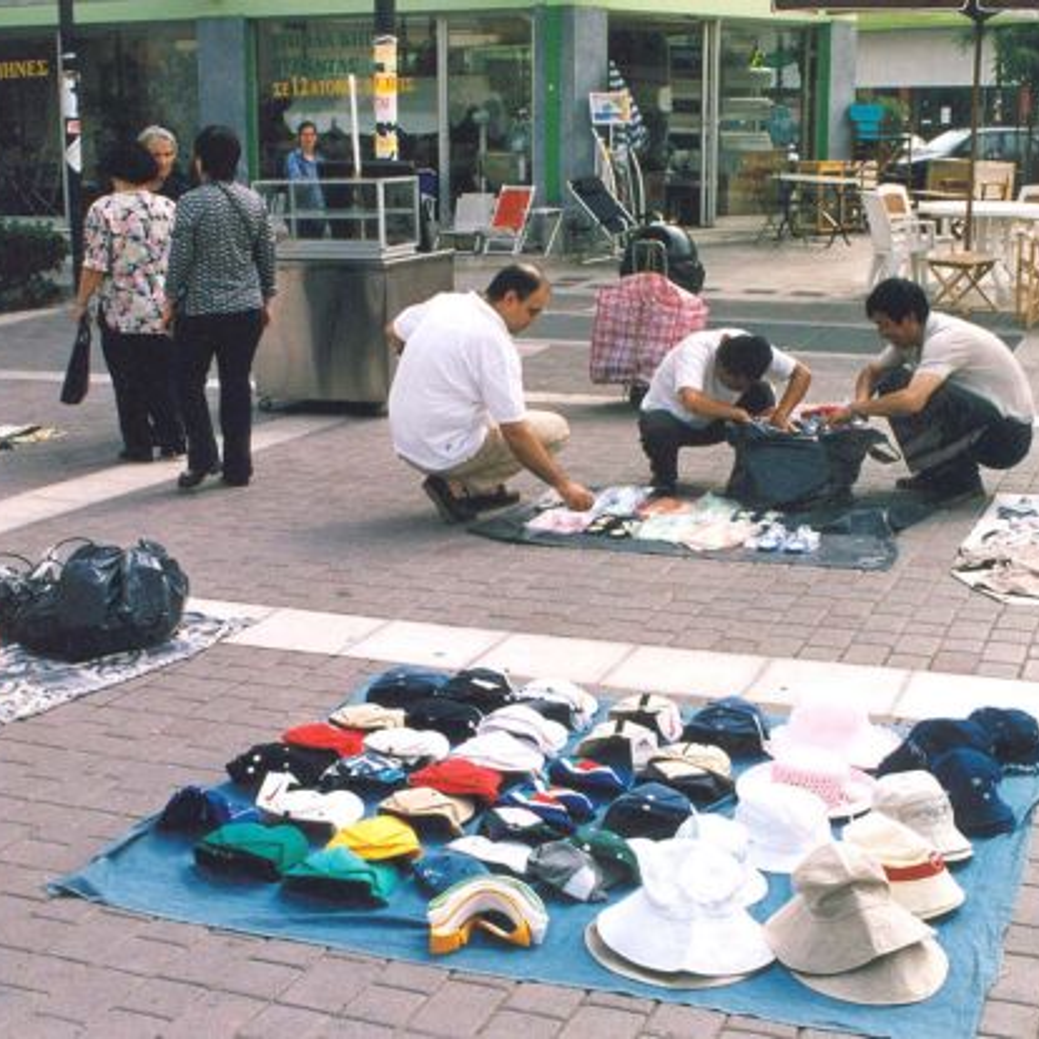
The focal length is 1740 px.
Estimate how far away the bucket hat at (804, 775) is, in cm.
479.7
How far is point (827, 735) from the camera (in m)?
5.08
